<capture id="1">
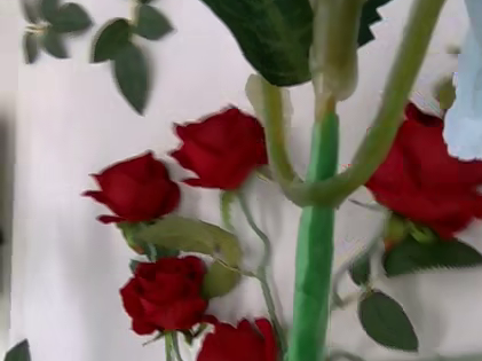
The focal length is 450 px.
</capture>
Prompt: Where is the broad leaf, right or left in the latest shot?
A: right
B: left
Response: A

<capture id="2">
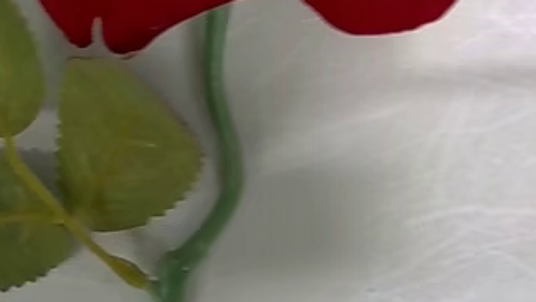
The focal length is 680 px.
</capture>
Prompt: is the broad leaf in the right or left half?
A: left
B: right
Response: A

